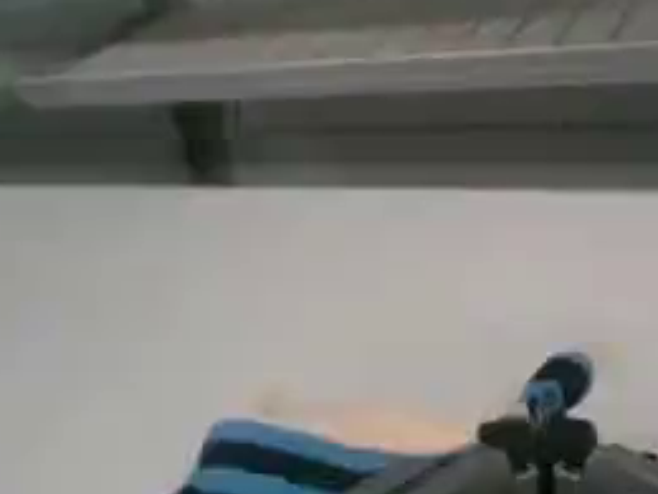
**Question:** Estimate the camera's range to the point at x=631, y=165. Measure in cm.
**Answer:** Roughly 117.5 cm.

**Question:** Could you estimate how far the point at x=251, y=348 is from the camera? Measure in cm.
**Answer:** Roughly 35.4 cm.

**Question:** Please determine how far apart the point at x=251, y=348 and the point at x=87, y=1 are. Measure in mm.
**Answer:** The distance is about 1092 mm.

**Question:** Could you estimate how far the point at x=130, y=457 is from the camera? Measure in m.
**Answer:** That's 0.310 m.

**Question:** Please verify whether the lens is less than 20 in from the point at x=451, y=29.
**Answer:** no

